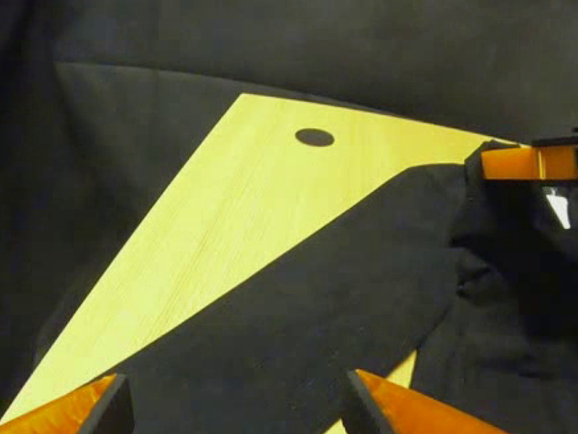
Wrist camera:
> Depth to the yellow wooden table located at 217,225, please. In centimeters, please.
36.9 centimeters.
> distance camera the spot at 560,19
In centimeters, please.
54.3 centimeters.
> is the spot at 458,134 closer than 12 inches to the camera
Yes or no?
No.
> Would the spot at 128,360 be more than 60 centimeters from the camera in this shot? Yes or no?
No.
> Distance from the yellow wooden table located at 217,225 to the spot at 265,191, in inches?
3.0 inches.
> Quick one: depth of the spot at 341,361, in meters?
0.258 meters.
